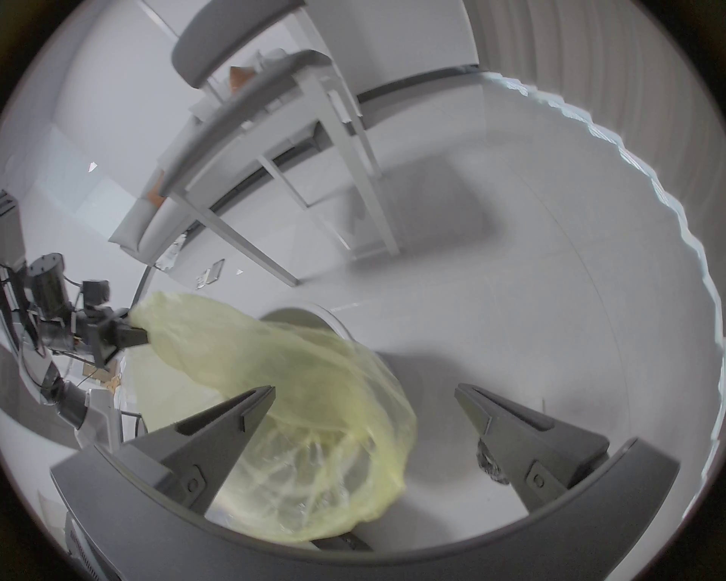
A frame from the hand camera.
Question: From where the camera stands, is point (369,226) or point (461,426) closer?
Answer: Point (461,426)

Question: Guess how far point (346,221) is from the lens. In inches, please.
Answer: 24.9 inches

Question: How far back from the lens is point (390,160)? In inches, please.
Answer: 27.5 inches

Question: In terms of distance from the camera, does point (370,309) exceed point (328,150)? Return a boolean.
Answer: False

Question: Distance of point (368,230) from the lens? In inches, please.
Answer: 22.5 inches

